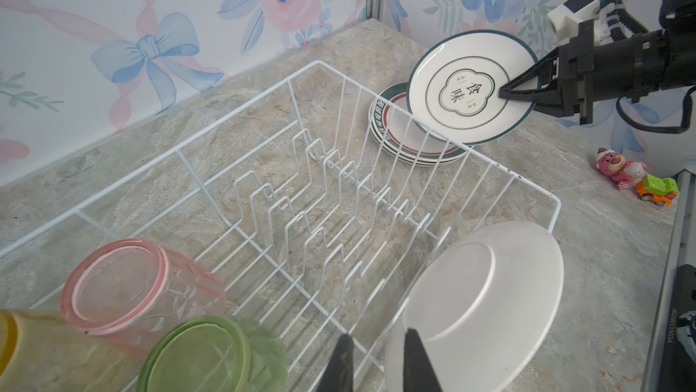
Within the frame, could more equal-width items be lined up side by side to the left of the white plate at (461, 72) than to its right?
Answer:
yes
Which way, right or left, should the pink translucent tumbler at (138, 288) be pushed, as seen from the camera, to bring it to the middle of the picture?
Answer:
right
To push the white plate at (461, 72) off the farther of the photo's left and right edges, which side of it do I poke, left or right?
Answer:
right
